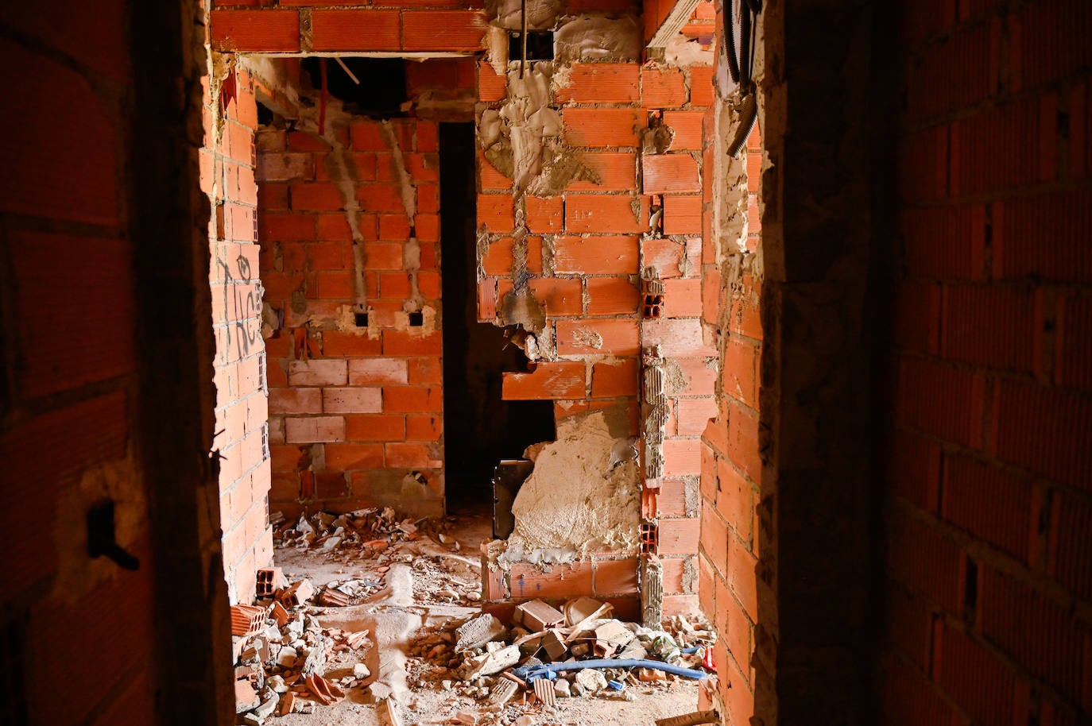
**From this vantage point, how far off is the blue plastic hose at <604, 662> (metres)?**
~3.563 metres

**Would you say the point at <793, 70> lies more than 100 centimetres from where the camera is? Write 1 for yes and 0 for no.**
1

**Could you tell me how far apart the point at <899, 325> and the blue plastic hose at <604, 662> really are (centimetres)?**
~205.4 centimetres

